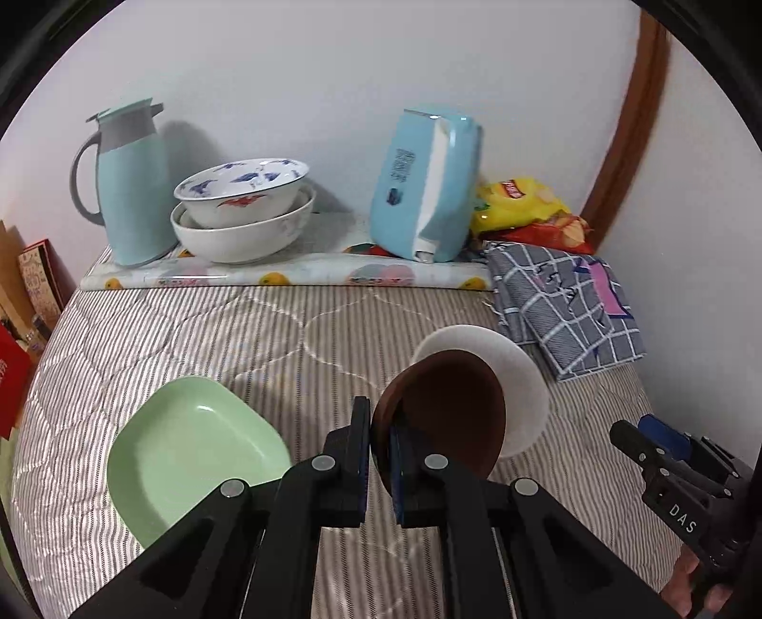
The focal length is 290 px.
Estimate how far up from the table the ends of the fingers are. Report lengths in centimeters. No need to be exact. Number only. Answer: 11
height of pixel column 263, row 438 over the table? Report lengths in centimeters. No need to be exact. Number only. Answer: 4
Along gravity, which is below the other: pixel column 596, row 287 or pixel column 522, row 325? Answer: pixel column 522, row 325
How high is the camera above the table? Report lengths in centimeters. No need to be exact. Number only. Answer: 24
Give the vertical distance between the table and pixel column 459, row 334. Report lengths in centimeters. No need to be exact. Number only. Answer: 5
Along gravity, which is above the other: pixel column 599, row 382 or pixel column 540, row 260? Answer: pixel column 540, row 260
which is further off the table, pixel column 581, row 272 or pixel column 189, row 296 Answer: pixel column 581, row 272
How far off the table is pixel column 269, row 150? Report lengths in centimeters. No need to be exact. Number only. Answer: 11
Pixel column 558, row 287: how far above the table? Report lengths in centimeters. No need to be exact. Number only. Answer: 5
